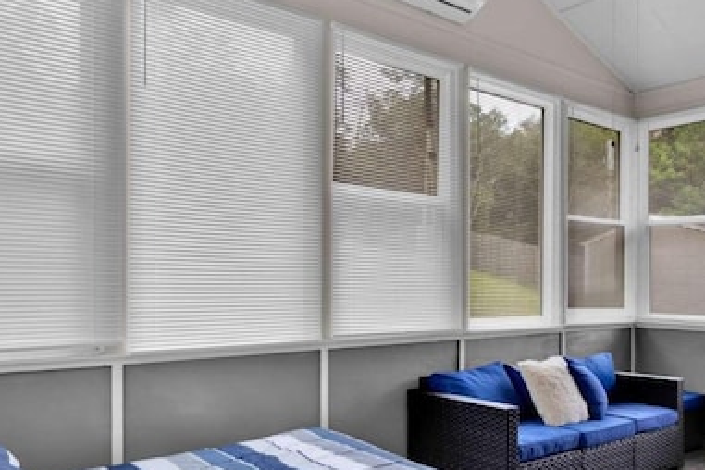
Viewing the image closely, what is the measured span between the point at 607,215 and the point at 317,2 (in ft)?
10.4

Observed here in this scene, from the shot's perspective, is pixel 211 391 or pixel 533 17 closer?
pixel 211 391

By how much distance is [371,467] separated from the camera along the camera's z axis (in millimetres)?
2376

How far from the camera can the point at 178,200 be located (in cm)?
293

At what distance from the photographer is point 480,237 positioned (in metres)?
4.34

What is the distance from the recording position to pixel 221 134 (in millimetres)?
3101

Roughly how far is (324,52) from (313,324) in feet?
4.94

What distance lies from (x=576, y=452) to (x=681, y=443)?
1347 millimetres

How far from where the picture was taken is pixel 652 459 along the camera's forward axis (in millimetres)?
4125

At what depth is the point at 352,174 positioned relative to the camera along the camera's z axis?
364 centimetres

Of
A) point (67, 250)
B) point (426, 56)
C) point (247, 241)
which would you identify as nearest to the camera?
point (67, 250)

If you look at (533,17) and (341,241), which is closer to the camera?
(341,241)

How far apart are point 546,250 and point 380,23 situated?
2.13 meters

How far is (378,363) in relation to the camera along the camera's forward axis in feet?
12.0

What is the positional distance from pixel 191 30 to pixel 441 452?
2632 millimetres

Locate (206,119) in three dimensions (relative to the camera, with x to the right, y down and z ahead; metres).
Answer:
(-0.71, -0.55, 3.05)

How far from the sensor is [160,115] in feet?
9.53

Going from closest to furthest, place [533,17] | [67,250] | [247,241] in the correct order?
[67,250] < [247,241] < [533,17]

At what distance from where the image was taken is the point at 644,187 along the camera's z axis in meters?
5.52

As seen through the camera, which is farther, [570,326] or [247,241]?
[570,326]

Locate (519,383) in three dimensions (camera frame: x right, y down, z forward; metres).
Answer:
(1.08, 0.97, 3.98)

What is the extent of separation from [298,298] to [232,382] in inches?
22.8

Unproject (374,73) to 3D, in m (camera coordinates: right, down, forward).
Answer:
(0.13, -0.95, 3.82)
